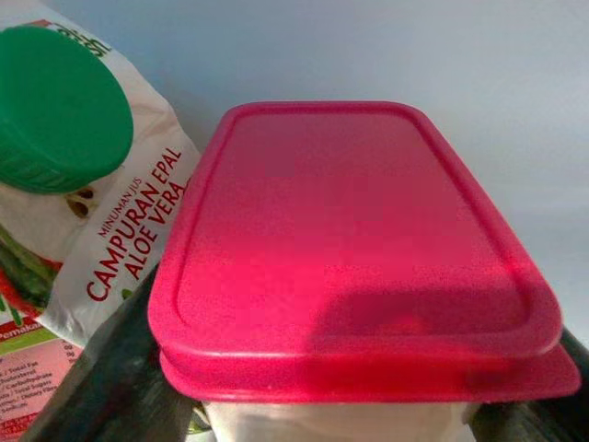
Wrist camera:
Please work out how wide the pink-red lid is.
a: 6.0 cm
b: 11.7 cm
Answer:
a
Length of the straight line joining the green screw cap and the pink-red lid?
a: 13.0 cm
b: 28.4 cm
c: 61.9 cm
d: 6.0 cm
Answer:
d
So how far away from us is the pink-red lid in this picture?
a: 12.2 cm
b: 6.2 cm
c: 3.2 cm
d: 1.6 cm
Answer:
b
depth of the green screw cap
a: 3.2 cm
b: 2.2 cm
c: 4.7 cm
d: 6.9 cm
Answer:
d
